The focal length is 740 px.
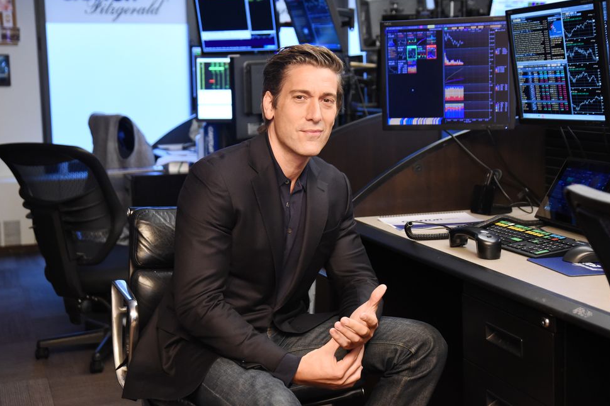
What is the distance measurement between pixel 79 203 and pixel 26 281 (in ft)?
6.36

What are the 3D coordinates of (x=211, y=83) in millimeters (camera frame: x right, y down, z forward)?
(-532, -680, 4185)

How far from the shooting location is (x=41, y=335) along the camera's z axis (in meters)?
3.65

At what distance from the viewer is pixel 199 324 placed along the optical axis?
1.69 meters

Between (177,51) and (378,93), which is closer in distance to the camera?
(378,93)

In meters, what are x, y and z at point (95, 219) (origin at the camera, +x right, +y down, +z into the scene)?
(-0.89, 0.07, 3.12)

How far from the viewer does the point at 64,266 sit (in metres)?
3.07

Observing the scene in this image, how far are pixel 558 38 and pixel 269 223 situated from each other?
1011 millimetres

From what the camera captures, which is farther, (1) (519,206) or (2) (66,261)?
(2) (66,261)

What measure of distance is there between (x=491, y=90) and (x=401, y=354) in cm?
110

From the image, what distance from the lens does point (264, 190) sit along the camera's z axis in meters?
1.80

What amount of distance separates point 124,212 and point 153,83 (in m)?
3.60

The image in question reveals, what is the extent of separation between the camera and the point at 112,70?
21.2 ft

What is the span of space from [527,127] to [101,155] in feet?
8.71

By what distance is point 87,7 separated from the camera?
20.6ft

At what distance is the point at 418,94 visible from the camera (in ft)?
8.41

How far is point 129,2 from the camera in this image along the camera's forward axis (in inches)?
251

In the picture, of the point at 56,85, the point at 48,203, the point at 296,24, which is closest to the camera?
the point at 48,203

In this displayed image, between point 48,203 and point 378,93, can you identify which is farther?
point 378,93

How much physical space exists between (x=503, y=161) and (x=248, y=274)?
1181 millimetres

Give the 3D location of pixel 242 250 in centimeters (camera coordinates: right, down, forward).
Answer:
(-15, 11, 177)

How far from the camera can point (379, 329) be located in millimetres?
1854

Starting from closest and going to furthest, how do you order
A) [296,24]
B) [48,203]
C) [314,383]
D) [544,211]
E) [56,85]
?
[314,383] < [544,211] < [48,203] < [296,24] < [56,85]
